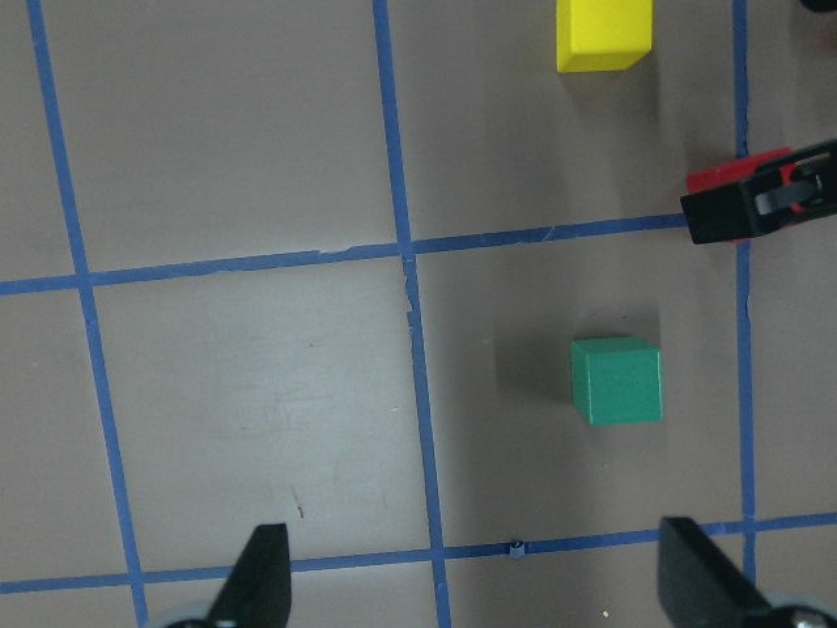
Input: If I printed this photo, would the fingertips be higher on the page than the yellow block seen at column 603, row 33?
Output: No
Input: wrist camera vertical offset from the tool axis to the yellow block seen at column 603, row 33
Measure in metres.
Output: Up: 0.205 m
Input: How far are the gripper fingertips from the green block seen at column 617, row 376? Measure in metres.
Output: ~0.267 m
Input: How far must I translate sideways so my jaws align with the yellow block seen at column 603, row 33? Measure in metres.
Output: Right: 0.096 m
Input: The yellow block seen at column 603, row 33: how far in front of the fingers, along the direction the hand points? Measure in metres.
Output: ~0.234 m
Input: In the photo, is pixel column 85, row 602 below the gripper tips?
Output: Yes
